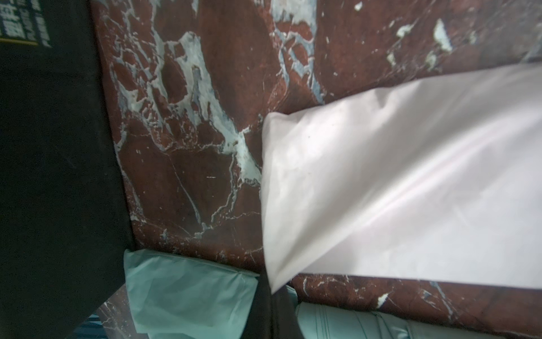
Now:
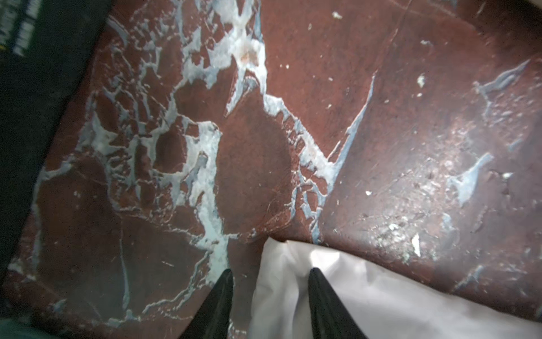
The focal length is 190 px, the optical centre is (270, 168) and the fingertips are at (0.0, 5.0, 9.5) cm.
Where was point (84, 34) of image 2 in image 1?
[78, 13]
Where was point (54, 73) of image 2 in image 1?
[77, 55]
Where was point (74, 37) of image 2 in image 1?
[73, 18]
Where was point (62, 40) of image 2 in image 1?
[66, 24]
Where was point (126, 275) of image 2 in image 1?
[190, 198]
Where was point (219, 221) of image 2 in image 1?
[230, 122]
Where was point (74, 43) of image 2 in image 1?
[75, 23]
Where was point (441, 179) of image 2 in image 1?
out of view
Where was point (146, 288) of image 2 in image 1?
[205, 202]
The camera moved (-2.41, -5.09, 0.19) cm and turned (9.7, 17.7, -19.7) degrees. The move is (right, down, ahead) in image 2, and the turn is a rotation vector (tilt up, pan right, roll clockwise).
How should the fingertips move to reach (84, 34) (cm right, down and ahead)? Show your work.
In image 1: (78, 13)
Lens distortion: small
Corrected for the turn = (78, 13) rotated by (-9.7, -17.7, 19.7) degrees = (49, -59)
Shift in y = -59 − 34 = -93 px
Pixels from centre = -59 − 168 = -227 px
Depth = (focal length × move down − pixels from centre × move ahead) / shift = (190 × (-5.09) − (-227) × 0.19) / (-93) = (-967.1 − (-43.13)) / (-93) = -923.97 / (-93) = 9.9 cm
Right of the camera ≈ -9.8 cm
Down from the camera ≈ -6.6 cm
From the fingertips = (right, down, depth) − fingertips = (-9.8, -6.6, 9.9) − (0.0, 5.0, 9.5) = (-9.8, -11.6, 0.4) cm
Between the fingers? no
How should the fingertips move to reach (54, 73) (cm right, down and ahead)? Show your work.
In image 1: (77, 55)
Lens distortion: small
Corrected for the turn = (77, 55) rotated by (-9.7, -17.7, 19.7) degrees = (18, -24)
Shift in y = -24 − 73 = -97 px
Pixels from centre = -24 − 168 = -192 px
Depth = (focal length × move down − pixels from centre × move ahead) / shift = (190 × (-5.09) − (-192) × 0.19) / (-97) = (-967.1 − (-36.48)) / (-97) = -930.62 / (-97) = 9.6 cm
Right of the camera ≈ -11.0 cm
Down from the camera ≈ -4.5 cm
From the fingertips = (right, down, depth) − fingertips = (-11.0, -4.5, 9.6) − (0.0, 5.0, 9.5) = (-11.0, -9.5, 0.1) cm
Between the fingers? no
